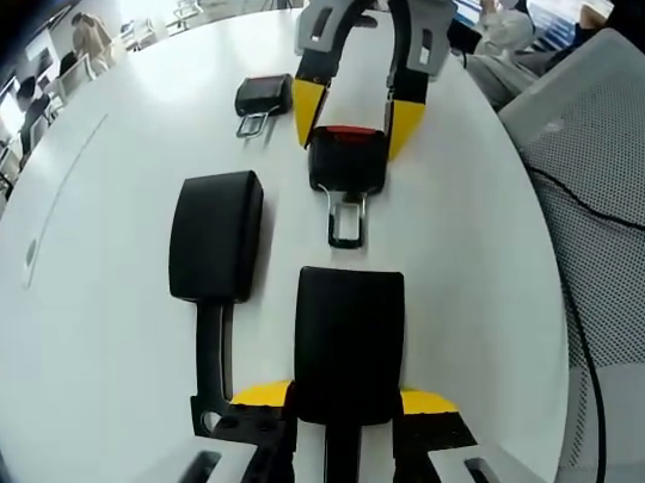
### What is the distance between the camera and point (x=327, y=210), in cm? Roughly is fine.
16

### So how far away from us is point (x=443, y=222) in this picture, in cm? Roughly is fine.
16

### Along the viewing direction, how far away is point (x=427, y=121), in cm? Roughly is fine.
20

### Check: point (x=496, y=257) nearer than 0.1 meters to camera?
No.

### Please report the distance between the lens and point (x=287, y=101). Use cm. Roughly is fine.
20

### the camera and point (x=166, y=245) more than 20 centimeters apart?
No.

